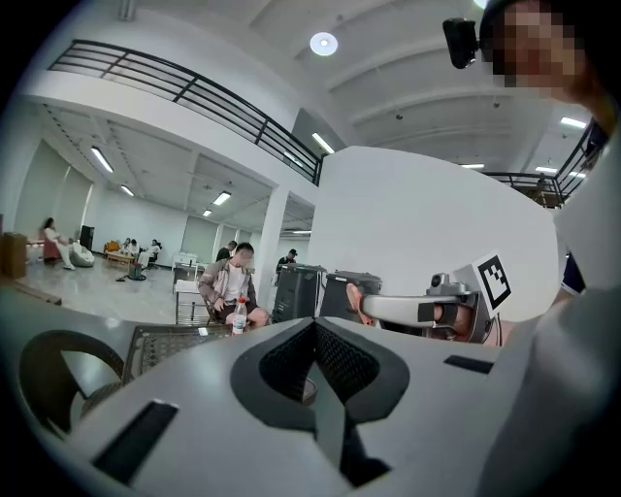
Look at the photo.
hey which is further back, the spot at pixel 190,217 or the spot at pixel 426,136 -> The spot at pixel 190,217
hey which is further back, the spot at pixel 206,255 or the spot at pixel 202,165 -> The spot at pixel 206,255
hey which is further back, the spot at pixel 414,144 or the spot at pixel 410,127 -> The spot at pixel 414,144
